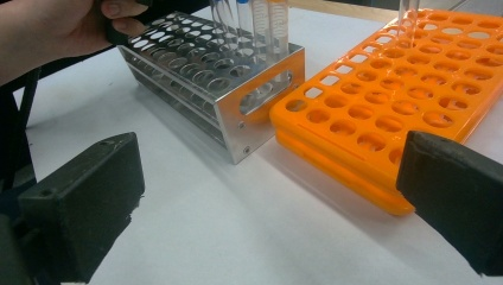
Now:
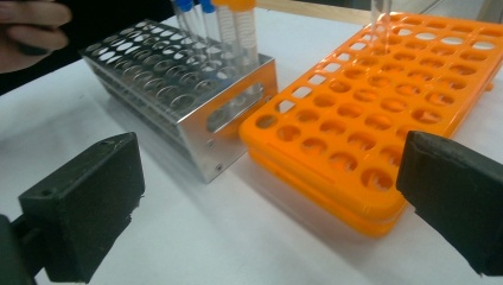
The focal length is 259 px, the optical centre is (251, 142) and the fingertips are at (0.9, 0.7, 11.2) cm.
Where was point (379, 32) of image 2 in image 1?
[406, 27]
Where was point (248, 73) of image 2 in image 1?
[279, 60]
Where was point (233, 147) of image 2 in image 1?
[260, 132]
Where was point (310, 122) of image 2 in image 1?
[338, 107]
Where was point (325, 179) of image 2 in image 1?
[355, 156]
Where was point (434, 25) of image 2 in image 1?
[460, 21]
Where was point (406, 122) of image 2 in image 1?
[432, 109]
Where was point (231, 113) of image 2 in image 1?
[261, 98]
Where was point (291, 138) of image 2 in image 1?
[320, 120]
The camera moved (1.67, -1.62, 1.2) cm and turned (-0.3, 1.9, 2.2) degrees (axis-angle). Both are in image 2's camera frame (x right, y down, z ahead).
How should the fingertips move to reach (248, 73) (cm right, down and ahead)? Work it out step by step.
Match in image 1: (279, 60)
Lens distortion: small
With the camera's turn undone = (279, 60) rotated by (0.3, -1.9, -2.2) degrees = (267, 58)
Parallax in x = 267 - 248 = 19 px
Pixels from centre = 267 - 251 = 16 px
Depth = (focal length · move right - pixels from centre · move ahead) / parallax = (259 · 1.67 - 16 · 1.2) / 19 = (432.53 - 19.2) / 19 = 413.33 / 19 = 21.8 cm
Right of the camera = (x - centre x) · depth / focal length = (248 - 251) · 21.8 / 259 = -0.3 cm
Down from the camera = (y - centre y) · depth / focal length = (73 - 142) · 21.8 / 259 = -5.8 cm
Offset = (right, down, depth) - fingertips = (-0.3, -5.8, 21.8) - (0.9, 0.7, 11.2) = (-1.2, -6.5, 10.6) cm
Would closing now pinch that exact spot? no
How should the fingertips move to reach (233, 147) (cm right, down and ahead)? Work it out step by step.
Match in image 1: (260, 132)
Lens distortion: small
With the camera's turn undone = (260, 132) rotated by (0.3, -1.9, -2.2) degrees = (251, 130)
Parallax in x = 251 - 233 = 18 px
Pixels from centre = 251 - 251 = 0 px
Depth = (focal length · move right - pixels from centre · move ahead) / parallax = (259 · 1.67 - 0 · 1.2) / 18 = (432.53 - 0) / 18 = 432.53 / 18 = 24.0 cm
Right of the camera = (x - centre x) · depth / focal length = (233 - 251) · 24.0 / 259 = -1.7 cm
Down from the camera = (y - centre y) · depth / focal length = (147 - 142) · 24.0 / 259 = 0.5 cm
Offset = (right, down, depth) - fingertips = (-1.7, 0.5, 24.0) - (0.9, 0.7, 11.2) = (-2.6, -0.2, 12.8) cm
Would closing now pinch that exact spot? no
